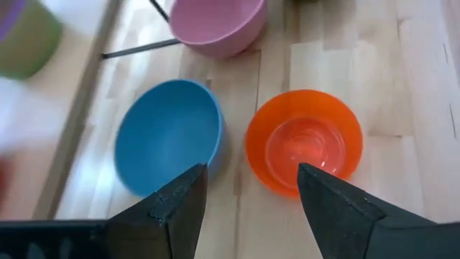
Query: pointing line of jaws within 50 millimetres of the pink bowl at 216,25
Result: nope
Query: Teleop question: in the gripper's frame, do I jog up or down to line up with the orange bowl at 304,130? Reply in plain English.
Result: In the gripper's frame, pointing straight at the orange bowl at 304,130 requires the gripper to move down.
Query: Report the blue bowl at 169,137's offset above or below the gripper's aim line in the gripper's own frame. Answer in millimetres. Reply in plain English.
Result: The up/down move of the end effector in its own frame that lines it up with the blue bowl at 169,137 is 70 millimetres down.
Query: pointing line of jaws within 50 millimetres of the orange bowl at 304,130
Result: nope
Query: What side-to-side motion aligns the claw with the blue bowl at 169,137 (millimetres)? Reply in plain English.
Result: The arm's lateral step to align the jaws with the blue bowl at 169,137 is 102 millimetres to the left.
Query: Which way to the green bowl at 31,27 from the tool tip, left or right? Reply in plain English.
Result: For alignment with the green bowl at 31,27, the direction of travel is left.
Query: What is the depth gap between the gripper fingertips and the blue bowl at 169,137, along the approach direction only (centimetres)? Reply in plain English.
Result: Projected onto the approach axis, the distance from the fingertips to the blue bowl at 169,137 comes to 22.2 centimetres.
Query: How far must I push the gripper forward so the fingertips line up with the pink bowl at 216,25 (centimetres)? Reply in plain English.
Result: Along the gripper's pointing direction, the pink bowl at 216,25 lies ahead of the fingertips by 32.2 centimetres.
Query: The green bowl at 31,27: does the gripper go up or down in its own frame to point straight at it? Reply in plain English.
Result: To aim directly at the green bowl at 31,27, the end effector must shift, in its own frame, up.
